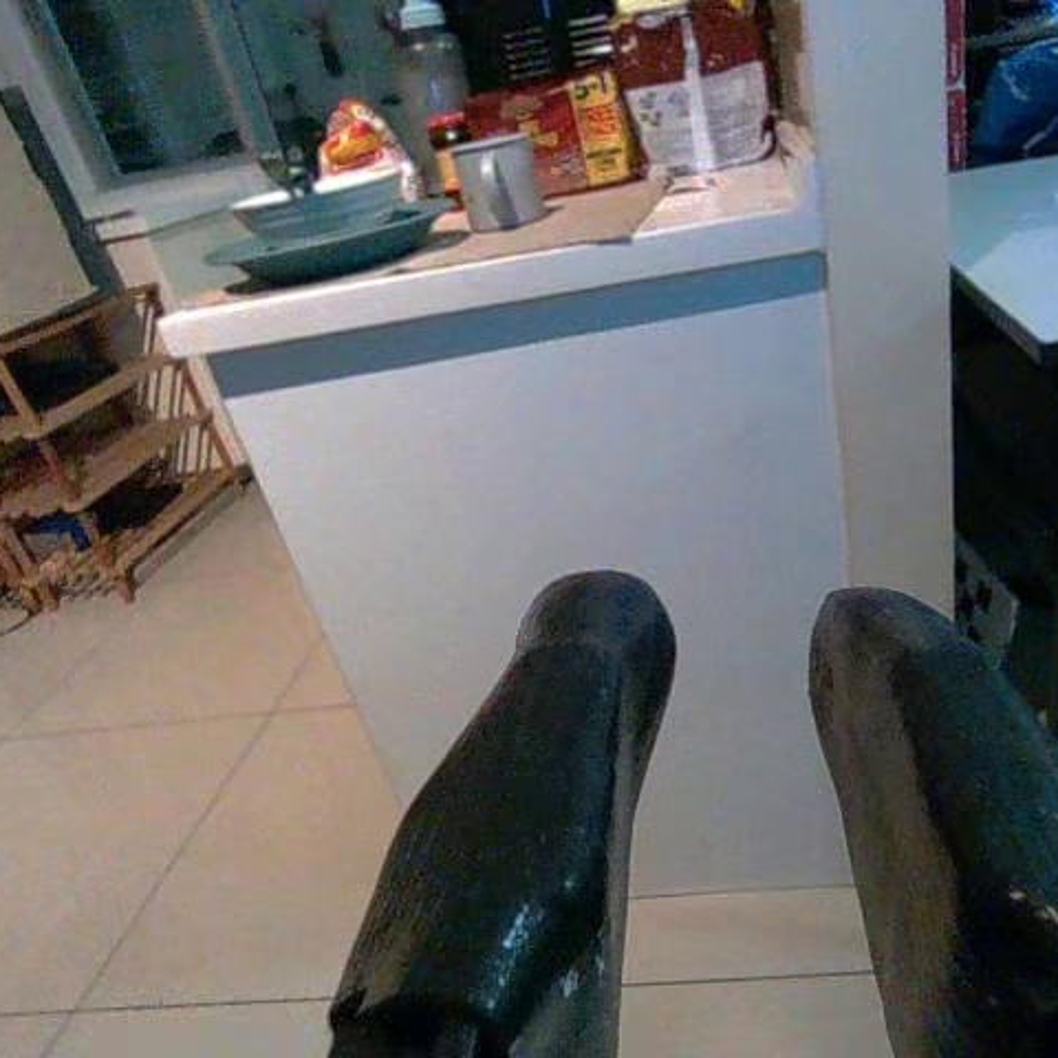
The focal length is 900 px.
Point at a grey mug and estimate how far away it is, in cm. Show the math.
Location: (497, 181)
Edges: (462, 191), (536, 175)
Size in pixels = √((536 - 462)² + (191 - 175)²) = 76 px
True size ≈ 7.1 cm
Depth = focal length · true size / size in pixels = 900 · 7.1 / 76 = 84.1 cm
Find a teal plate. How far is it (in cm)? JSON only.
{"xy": [329, 245], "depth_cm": 76.1}
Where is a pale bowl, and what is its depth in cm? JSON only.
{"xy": [316, 203], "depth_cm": 75.8}
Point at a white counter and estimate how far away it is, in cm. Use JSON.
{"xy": [549, 441], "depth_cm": 79.5}
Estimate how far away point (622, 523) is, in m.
0.833
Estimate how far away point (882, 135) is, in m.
0.636
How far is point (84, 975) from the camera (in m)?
1.126
